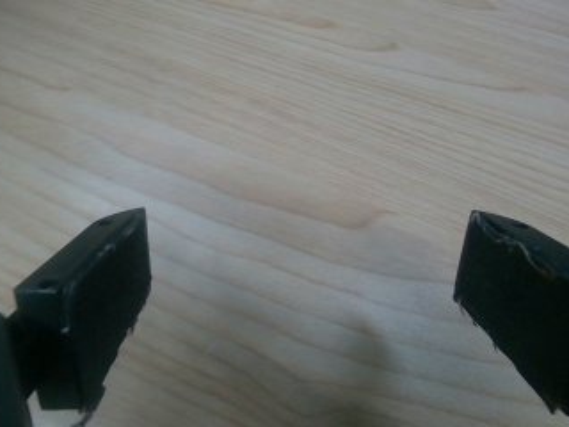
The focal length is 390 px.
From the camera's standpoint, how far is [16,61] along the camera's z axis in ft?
0.502

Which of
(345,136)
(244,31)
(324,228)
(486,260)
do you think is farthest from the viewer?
(244,31)

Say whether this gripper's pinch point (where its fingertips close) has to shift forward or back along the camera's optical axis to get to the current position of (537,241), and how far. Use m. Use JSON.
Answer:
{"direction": "back", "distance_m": 0.033}

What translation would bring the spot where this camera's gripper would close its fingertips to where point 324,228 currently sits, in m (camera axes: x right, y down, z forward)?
(0.011, -0.001, 0.023)

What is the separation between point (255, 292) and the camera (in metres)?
0.121

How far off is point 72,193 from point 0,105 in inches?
2.01

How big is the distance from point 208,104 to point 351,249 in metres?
0.081

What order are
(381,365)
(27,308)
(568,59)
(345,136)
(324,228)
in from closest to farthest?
(27,308), (381,365), (324,228), (345,136), (568,59)

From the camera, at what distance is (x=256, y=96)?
0.531ft

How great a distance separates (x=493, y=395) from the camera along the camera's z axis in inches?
4.57

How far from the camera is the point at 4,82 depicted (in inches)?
5.77

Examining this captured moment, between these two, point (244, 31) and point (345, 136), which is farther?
point (244, 31)

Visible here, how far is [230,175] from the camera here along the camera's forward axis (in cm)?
14.1

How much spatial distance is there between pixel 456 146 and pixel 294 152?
0.069m

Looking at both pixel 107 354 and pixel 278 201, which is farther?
pixel 278 201

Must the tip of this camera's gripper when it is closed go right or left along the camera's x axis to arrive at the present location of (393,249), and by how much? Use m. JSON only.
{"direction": "right", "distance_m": 0.035}

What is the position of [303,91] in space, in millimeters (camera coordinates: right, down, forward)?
(8, -53, 167)

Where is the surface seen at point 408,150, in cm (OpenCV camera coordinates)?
(5.0, -2.6, 15.9)

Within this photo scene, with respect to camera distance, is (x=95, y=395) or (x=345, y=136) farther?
(x=345, y=136)

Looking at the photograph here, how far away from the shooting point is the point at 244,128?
153mm

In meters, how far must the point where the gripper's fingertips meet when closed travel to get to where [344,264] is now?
0.026

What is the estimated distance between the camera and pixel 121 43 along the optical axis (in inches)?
6.54

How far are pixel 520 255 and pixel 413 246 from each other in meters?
0.060

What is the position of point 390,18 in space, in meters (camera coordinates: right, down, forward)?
(0.055, -0.101, 0.203)

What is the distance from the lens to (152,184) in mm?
134

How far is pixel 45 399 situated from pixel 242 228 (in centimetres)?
7.7

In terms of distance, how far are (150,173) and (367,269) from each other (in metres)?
0.083
